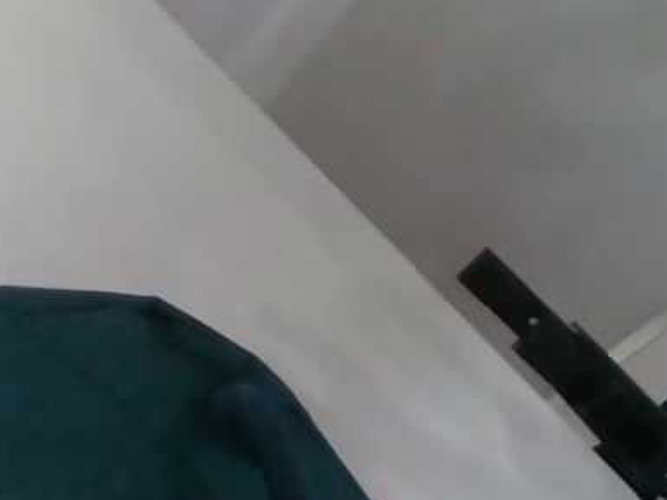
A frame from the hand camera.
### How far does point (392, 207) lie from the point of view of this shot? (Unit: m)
1.717 m

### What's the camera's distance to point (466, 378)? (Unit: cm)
70.7 cm

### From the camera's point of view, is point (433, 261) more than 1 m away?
Yes

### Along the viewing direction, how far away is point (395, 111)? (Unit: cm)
164.5 cm

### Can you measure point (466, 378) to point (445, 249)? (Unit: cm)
102.2 cm

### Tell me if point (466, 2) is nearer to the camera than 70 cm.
No

